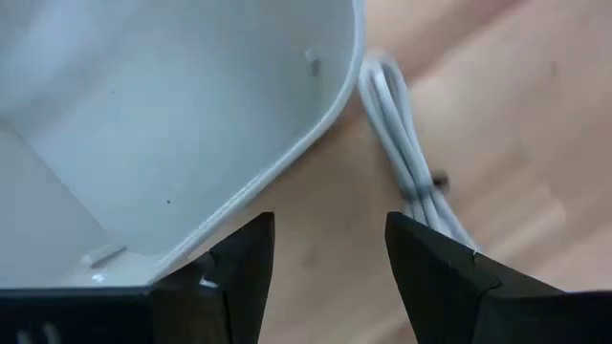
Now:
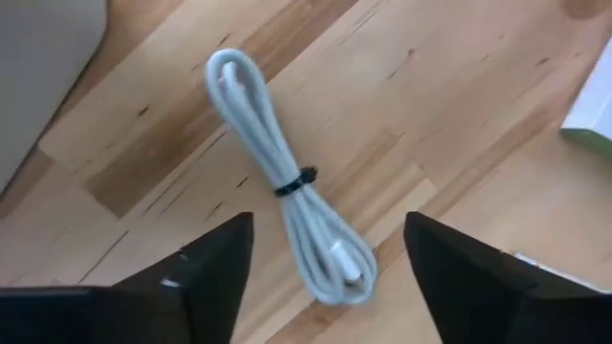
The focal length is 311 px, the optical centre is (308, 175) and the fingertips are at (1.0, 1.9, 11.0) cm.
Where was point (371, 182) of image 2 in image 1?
[498, 196]
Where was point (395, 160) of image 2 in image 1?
[523, 176]
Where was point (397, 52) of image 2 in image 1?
[537, 64]
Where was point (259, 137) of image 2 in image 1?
[399, 131]
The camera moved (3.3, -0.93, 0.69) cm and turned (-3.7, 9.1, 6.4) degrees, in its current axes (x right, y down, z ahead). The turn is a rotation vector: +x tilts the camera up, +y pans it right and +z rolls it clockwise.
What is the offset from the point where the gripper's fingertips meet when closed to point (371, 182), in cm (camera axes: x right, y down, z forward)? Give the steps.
Match in image 1: (498, 196)
Lens distortion: small
Corrected for the turn = (498, 196) rotated by (3.7, -9.1, -6.4) degrees = (436, 158)
Shift in x = 436 - 371 = 65 px
Pixels from centre = 436 - 308 = 128 px
Depth = (focal length * move right - pixels from centre * move ahead) / shift = (311 * 3.3 - 128 * 0.69) / 65 = (1026.3 - 88.32) / 65 = 937.98 / 65 = 14.4 cm
Right of the camera = (x - centre x) * depth / focal length = (371 - 308) * 14.4 / 311 = 2.9 cm
Down from the camera = (y - centre y) * depth / focal length = (182 - 175) * 14.4 / 311 = 0.3 cm
From the fingertips = (right, down, depth) - fingertips = (2.9, 0.3, 14.4) - (1.0, 1.9, 11.0) = (1.9, -1.6, 3.4) cm
Would closing now pinch that exact spot? no
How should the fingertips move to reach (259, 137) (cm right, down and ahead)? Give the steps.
Match in image 1: (399, 131)
Lens distortion: small
Corrected for the turn = (399, 131) rotated by (3.7, -9.1, -6.4) degrees = (342, 105)
Shift in x = 342 - 259 = 83 px
Pixels from centre = 342 - 308 = 34 px
Depth = (focal length * move right - pixels from centre * move ahead) / shift = (311 * 3.3 - 34 * 0.69) / 83 = (1026.3 - 23.46) / 83 = 1002.84 / 83 = 12.1 cm
Right of the camera = (x - centre x) * depth / focal length = (259 - 308) * 12.1 / 311 = -1.9 cm
Down from the camera = (y - centre y) * depth / focal length = (137 - 175) * 12.1 / 311 = -1.5 cm
From the fingertips = (right, down, depth) - fingertips = (-1.9, -1.5, 12.1) - (1.0, 1.9, 11.0) = (-2.9, -3.4, 1.1) cm
Would closing now pinch that exact spot? no
